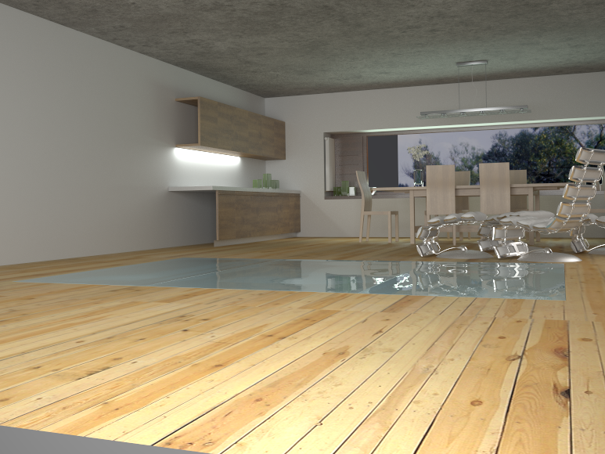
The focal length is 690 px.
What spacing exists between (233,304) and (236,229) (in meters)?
6.07

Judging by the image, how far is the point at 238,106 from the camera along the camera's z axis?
11151mm

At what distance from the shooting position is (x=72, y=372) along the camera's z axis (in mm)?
2131

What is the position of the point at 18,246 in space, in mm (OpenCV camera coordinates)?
(-2718, 184, 6571)

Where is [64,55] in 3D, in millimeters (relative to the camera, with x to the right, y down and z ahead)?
(-2504, -1799, 7170)

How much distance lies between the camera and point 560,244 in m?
8.71

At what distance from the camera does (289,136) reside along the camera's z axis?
1203 centimetres

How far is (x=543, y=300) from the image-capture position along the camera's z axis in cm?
366

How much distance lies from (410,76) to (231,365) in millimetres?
8786

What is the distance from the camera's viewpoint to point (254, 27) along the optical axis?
24.3 ft

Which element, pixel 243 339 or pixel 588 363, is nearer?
pixel 588 363

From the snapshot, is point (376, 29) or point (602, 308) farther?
point (376, 29)

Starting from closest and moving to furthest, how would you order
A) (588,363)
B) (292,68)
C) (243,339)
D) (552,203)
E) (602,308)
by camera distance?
(588,363)
(243,339)
(602,308)
(292,68)
(552,203)

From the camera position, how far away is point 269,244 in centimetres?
956

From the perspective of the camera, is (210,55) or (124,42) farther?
(210,55)

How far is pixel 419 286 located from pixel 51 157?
4.38 meters

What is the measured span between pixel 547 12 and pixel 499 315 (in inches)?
195

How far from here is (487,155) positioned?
11.3 meters

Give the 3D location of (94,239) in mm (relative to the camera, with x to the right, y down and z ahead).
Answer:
(-2317, 144, 7664)

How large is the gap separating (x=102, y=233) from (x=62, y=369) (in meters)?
5.86

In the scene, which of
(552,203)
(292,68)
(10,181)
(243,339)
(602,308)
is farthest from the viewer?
(552,203)

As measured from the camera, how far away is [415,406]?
5.71ft

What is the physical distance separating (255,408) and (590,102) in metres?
9.95
